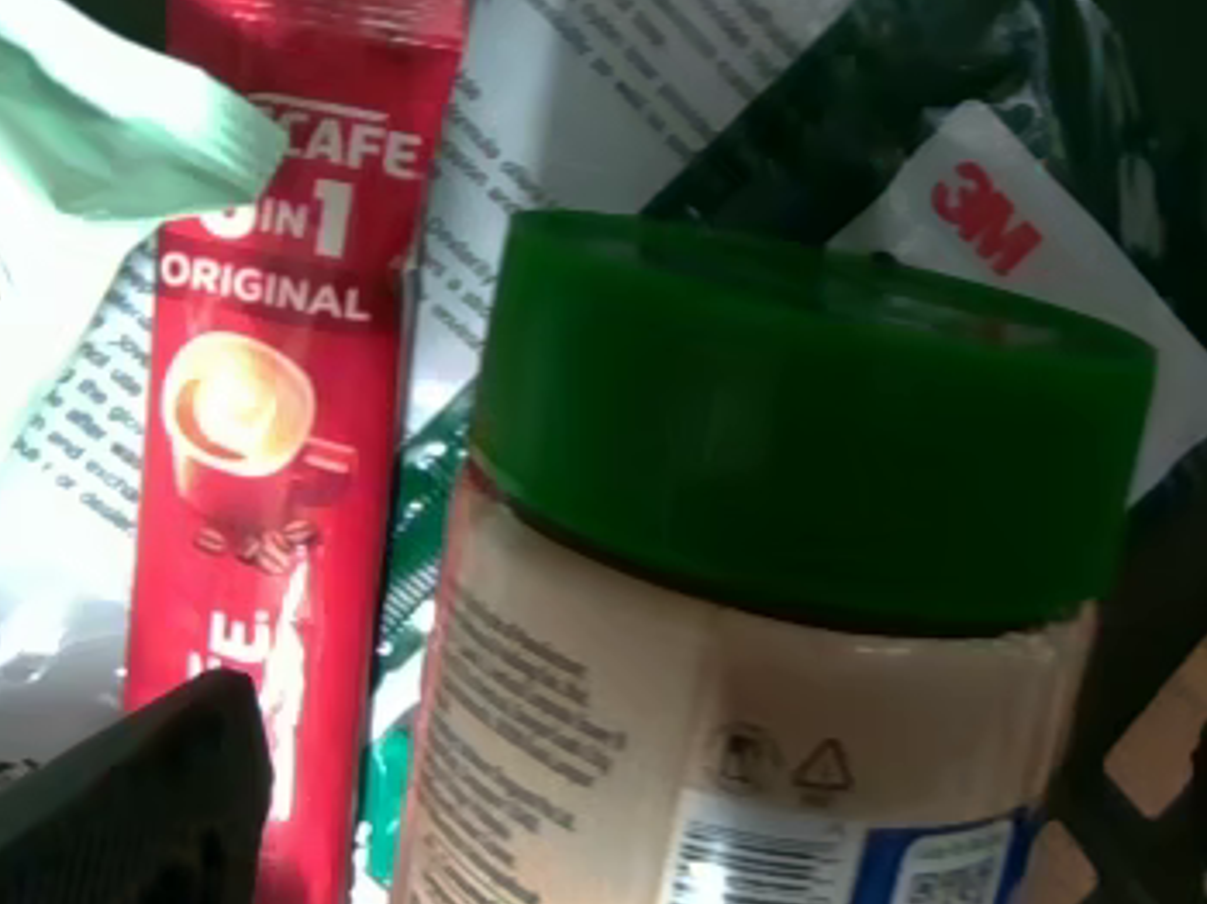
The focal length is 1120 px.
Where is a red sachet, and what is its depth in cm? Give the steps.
Pixel: (329, 43)
Edge pixels: (145, 439), (387, 472)
Apparent span = √((387 − 145)² + (472 − 439)²) = 244 px
Real span ≈ 2.8 cm
Distance = focal length × real span / apparent span = 1120 × 2.8 / 244 = 12.9 cm
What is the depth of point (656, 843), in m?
0.09
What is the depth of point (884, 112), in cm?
14.4
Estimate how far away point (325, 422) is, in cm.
12.9
